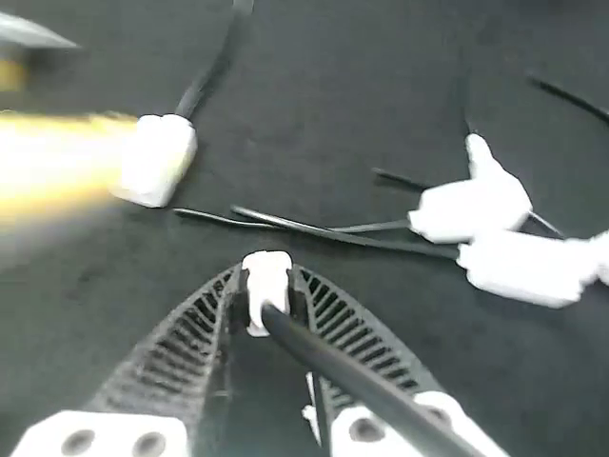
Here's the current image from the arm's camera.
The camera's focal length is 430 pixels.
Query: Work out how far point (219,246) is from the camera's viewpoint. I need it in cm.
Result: 24.2 centimeters
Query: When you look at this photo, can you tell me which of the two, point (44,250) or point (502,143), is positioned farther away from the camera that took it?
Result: point (502,143)
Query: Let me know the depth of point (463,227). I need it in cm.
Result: 22.7 centimeters
